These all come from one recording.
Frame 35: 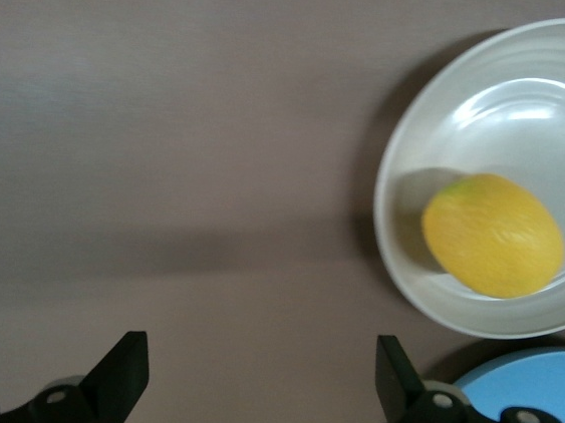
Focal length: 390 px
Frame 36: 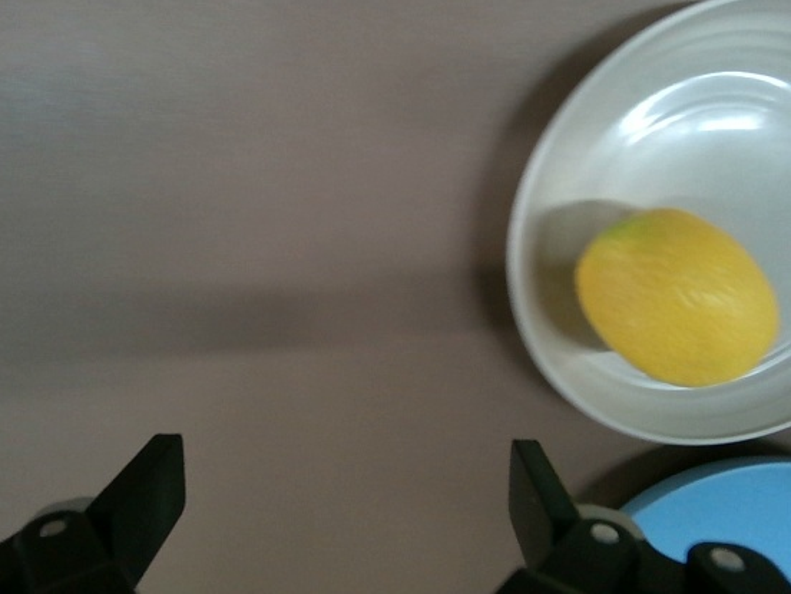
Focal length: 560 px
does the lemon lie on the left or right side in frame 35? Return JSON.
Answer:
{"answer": "right"}
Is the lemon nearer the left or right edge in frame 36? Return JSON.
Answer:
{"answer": "right"}
